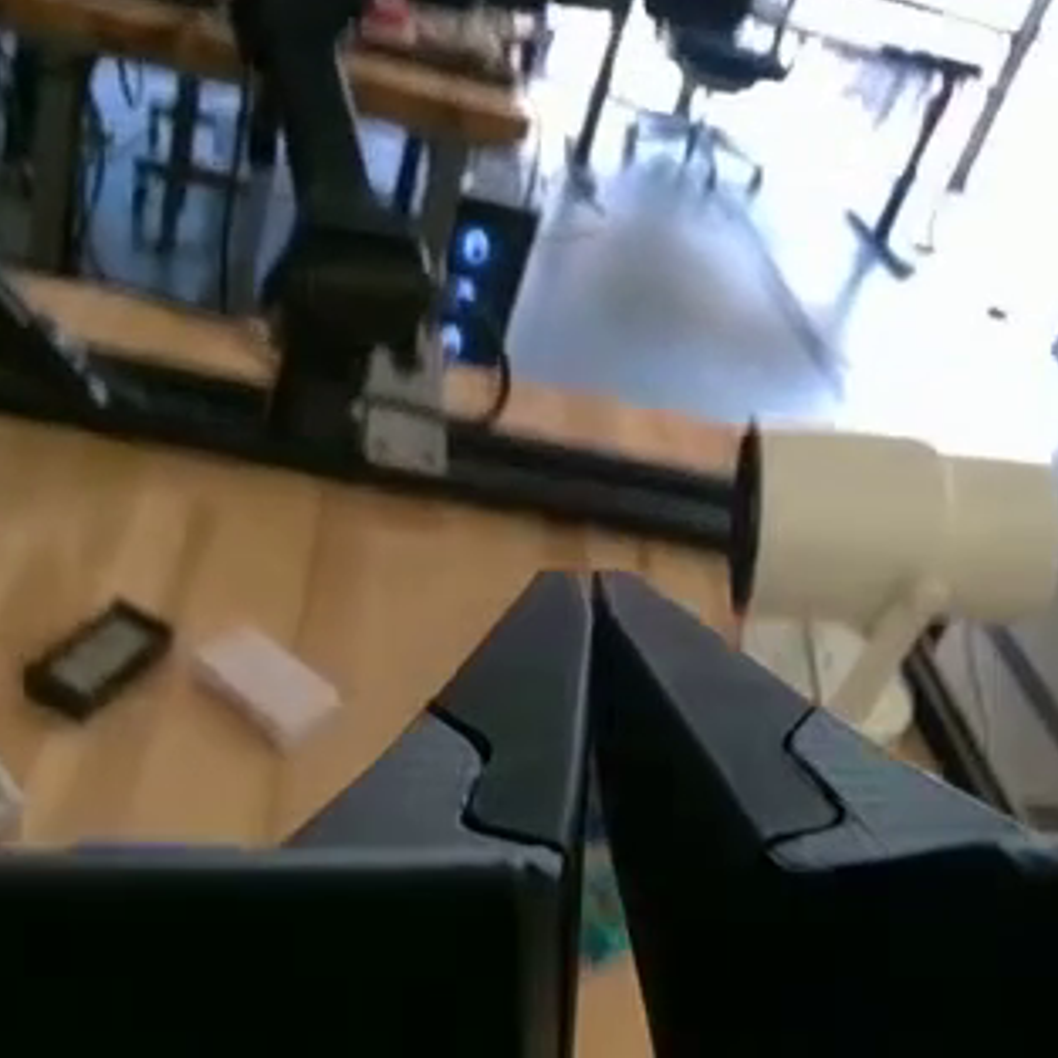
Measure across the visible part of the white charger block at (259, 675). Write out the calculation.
Actual size: about 6.5 cm
Endpoints: (217, 640), (318, 725)
Size in pixels = sqrt((318 - 217)^2 + (725 - 640)^2) = 132 px
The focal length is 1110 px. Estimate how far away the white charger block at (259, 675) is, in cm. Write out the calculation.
Distance from the camera = focal length * actual size / size in pixels = 1110 * 6.5 / 132 = 54.7 cm
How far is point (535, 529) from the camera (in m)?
0.706
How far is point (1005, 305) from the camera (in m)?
4.386
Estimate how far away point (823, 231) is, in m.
4.701
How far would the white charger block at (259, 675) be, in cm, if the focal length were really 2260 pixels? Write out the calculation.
Distance from the camera = focal length * actual size / size in pixels = 2260 * 6.5 / 132 = 111.3 cm
